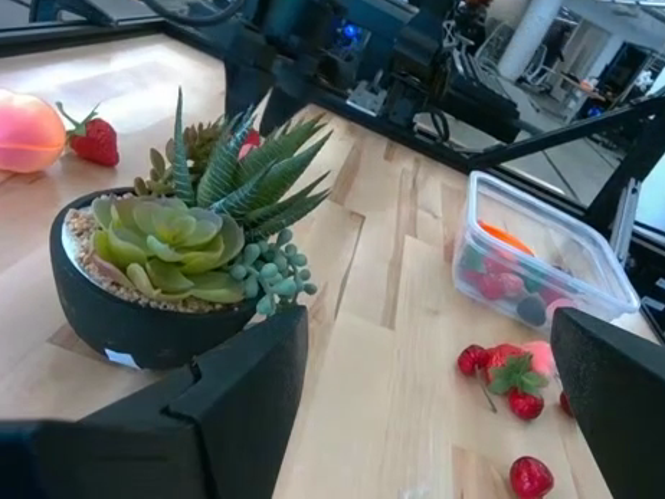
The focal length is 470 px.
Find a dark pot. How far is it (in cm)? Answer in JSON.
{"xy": [163, 338], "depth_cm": 18.9}
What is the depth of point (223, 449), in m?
0.064
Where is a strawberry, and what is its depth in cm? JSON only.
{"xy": [92, 134], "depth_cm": 32.9}
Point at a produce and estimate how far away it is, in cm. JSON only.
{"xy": [531, 475], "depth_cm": 26.1}
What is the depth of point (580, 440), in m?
0.323
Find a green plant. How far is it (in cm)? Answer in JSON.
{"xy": [166, 245], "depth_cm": 18.1}
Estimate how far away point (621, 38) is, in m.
3.242
